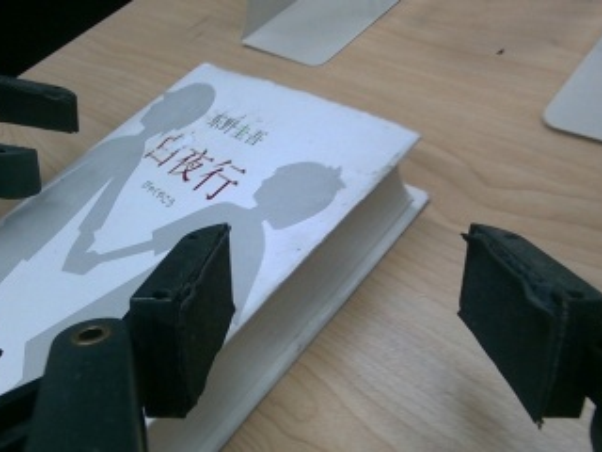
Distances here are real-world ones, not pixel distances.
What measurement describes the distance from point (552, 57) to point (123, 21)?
0.402 metres

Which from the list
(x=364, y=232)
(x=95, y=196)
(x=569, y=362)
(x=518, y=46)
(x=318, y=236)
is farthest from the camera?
(x=518, y=46)

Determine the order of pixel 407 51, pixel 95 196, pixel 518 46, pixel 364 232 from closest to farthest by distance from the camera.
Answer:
pixel 364 232
pixel 95 196
pixel 518 46
pixel 407 51

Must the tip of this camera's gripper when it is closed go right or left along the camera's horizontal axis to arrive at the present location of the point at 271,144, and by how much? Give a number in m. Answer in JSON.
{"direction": "left", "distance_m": 0.024}

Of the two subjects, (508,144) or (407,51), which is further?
(407,51)

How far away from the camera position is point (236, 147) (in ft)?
0.570

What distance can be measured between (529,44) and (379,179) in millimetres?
153

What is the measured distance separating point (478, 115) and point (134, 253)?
171 mm

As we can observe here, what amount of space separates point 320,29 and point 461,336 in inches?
9.51

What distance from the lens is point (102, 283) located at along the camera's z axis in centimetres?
14.8

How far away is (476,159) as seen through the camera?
186mm

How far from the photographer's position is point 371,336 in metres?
0.152

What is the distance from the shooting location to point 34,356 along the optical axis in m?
0.129

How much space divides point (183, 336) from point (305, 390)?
92 millimetres

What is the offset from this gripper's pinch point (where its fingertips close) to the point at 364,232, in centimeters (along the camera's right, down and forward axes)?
(1.3, -0.4, 5.0)

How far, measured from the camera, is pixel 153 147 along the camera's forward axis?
19.5 centimetres

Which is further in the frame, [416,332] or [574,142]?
[574,142]

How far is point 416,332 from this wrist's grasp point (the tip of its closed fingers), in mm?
57

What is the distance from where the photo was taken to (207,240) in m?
0.087

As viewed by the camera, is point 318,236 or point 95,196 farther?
point 95,196

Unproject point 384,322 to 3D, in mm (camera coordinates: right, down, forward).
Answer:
(32, 37, 154)

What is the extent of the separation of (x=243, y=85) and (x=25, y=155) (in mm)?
100

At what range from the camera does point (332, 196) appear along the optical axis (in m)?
0.142

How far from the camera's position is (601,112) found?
17.8cm

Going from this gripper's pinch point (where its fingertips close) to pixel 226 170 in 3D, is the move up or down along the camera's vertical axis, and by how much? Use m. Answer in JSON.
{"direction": "up", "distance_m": 0.029}

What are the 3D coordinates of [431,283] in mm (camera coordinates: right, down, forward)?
(51, 22, 157)

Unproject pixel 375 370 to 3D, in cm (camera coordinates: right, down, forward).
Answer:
(2.7, 5.1, 14.4)
